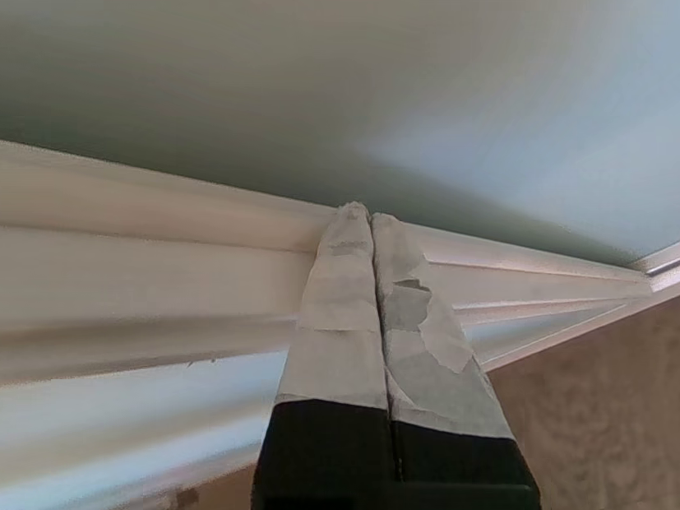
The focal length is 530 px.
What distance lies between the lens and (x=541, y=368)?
79.9 centimetres

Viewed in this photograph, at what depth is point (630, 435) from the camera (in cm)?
73.1

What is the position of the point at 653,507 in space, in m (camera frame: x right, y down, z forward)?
(0.411, 0.332, 0.710)

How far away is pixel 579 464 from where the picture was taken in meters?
0.761

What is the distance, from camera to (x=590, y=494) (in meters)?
0.750

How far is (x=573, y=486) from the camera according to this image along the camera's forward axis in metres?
0.762

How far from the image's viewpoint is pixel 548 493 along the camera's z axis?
777 mm

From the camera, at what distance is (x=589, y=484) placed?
29.58 inches

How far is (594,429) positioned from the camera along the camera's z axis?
2.477ft

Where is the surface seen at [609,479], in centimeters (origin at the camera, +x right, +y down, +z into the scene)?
(36.9, 30.9, 74.0)

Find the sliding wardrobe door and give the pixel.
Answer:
(298, 81)
